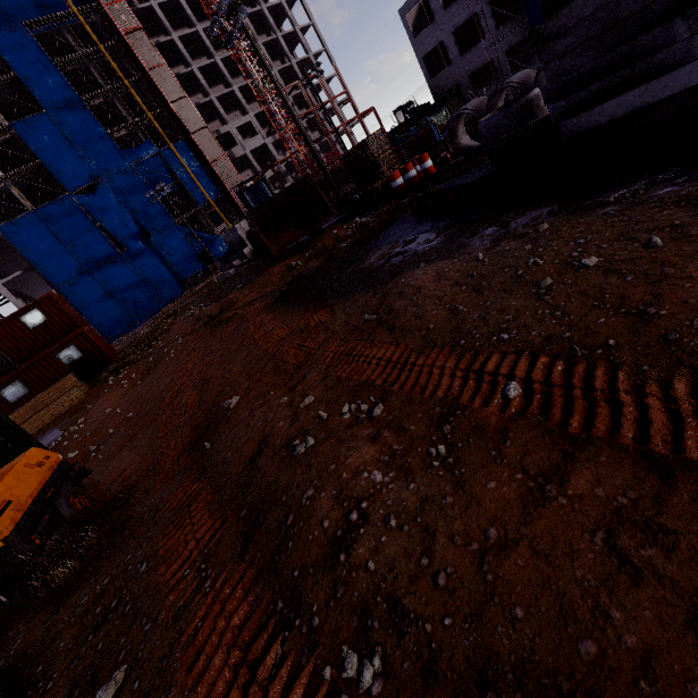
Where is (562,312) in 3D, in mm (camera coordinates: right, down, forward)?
(2098, -359, 3533)

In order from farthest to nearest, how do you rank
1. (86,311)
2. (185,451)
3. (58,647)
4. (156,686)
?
1. (86,311)
2. (185,451)
3. (58,647)
4. (156,686)

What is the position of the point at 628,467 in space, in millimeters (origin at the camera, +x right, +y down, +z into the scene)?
(1644, 693, 2123)

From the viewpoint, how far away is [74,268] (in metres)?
43.3

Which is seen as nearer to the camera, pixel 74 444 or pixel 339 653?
pixel 339 653

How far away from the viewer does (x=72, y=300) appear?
4341 cm

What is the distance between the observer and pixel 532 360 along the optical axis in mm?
3123

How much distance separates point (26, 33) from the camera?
3974cm

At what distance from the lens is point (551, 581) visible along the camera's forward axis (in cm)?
187

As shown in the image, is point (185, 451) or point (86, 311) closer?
point (185, 451)

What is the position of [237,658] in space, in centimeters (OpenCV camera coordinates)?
(-71, 199, 238)

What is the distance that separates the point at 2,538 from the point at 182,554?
2.56 meters

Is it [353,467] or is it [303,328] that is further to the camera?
[303,328]

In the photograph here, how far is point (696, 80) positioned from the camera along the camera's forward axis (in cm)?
498

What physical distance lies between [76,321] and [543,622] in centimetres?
2671

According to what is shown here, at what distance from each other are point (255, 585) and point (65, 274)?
52.7 metres

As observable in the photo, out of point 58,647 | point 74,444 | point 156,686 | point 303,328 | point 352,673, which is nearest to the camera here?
point 352,673

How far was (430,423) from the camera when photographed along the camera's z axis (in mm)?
3197

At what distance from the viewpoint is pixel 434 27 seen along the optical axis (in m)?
35.3

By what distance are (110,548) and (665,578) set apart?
5198 mm

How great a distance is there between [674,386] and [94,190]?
5849cm

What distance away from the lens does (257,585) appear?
2.75 m

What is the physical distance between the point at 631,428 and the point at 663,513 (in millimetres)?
506
